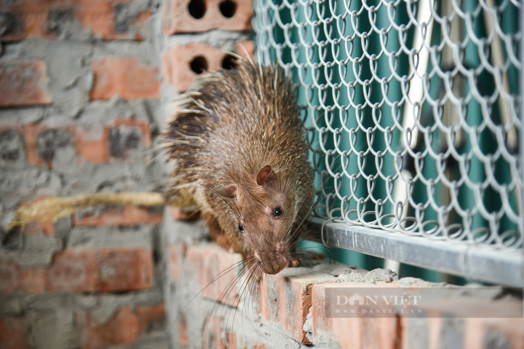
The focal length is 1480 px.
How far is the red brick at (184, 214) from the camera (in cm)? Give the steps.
Opposite edges: (169, 213), (200, 214)
Actual span ≈ 4.1 cm
Span in the image = √((200 − 169)² + (214 − 213)²) = 31 px
Distance = focal length × actual span ÷ span in the image = 1480 × 4.1 ÷ 31 = 195.7 cm
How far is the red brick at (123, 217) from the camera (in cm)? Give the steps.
Opposite edges: (73, 216), (162, 215)
Actual span ≈ 12.0 cm
Span in the image = √((162 − 73)² + (216 − 215)²) = 89 px
Distance = focal length × actual span ÷ span in the image = 1480 × 12.0 ÷ 89 = 199.6 cm
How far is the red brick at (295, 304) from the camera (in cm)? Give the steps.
Opposite edges: (324, 273), (298, 341)
Actual span ≈ 8.7 cm
Span in the image = √((324 − 298)² + (341 − 273)²) = 73 px
Distance = focal length × actual span ÷ span in the image = 1480 × 8.7 ÷ 73 = 176.4 cm
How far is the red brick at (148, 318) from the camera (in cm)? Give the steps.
Opposite edges: (138, 316), (164, 307)
Actual span ≈ 3.8 cm
Span in the image = √((164 − 138)² + (316 − 307)²) = 28 px
Distance = focal length × actual span ÷ span in the image = 1480 × 3.8 ÷ 28 = 200.9 cm
